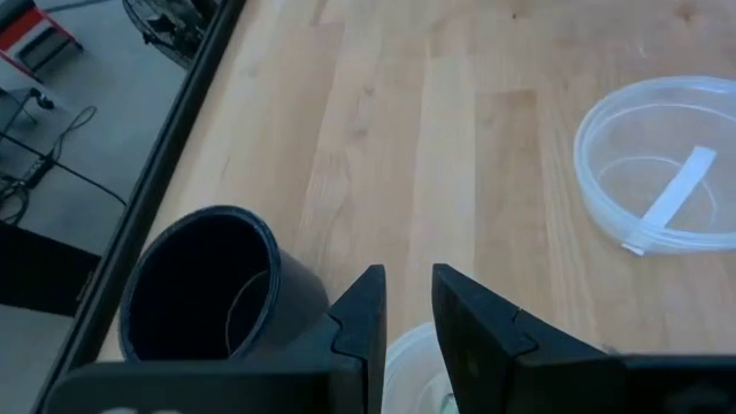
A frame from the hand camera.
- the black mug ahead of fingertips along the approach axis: 6 in.
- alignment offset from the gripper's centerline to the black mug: 5 in left, 4 in down.
